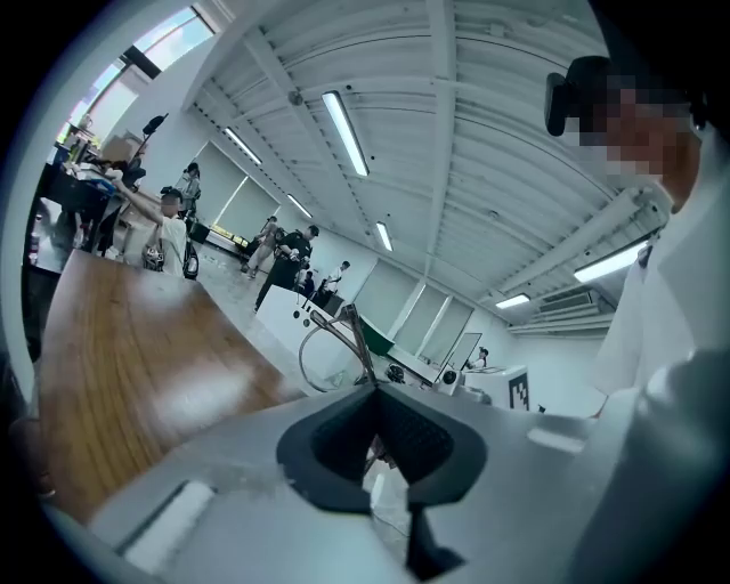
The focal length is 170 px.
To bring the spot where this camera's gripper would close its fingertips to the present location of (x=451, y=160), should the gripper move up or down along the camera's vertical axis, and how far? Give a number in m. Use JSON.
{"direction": "up", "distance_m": 1.602}

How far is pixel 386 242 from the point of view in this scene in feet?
12.902

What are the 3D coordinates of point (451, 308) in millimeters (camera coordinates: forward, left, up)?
(4328, -2122, -325)

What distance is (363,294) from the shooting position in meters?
4.613

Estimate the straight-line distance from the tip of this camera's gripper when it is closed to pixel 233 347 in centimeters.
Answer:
58.2

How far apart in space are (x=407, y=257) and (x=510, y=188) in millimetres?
2990

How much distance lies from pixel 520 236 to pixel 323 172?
3665 mm

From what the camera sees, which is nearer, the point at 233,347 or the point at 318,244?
the point at 233,347

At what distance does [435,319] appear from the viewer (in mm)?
4322

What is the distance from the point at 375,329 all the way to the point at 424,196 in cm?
323.7

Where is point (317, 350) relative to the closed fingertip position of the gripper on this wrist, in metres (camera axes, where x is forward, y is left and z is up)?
(1.969, 0.686, -0.639)

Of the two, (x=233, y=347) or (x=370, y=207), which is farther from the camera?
(x=370, y=207)

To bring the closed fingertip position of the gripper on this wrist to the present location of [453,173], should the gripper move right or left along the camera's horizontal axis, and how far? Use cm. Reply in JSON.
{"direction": "right", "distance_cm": 99.0}

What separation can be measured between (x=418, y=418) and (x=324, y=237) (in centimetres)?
520.0

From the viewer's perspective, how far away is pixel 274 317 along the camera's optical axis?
224.6cm

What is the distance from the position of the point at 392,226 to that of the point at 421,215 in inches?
40.80

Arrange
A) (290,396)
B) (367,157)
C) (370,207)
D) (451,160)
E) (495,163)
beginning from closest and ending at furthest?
1. (290,396)
2. (495,163)
3. (451,160)
4. (367,157)
5. (370,207)

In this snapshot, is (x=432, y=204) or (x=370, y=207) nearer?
(x=432, y=204)

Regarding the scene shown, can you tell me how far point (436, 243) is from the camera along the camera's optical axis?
343.1cm

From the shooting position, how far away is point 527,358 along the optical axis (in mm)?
2994

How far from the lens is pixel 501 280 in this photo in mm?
3083

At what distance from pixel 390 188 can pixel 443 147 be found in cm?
142.8

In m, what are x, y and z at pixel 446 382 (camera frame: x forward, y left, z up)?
(0.190, -0.093, -0.107)

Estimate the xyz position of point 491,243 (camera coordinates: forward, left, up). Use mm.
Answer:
(2409, -1948, 861)

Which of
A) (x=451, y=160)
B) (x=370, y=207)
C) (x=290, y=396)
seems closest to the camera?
(x=290, y=396)

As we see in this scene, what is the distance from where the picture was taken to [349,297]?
4509mm

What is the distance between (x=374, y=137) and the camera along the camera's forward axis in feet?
5.702
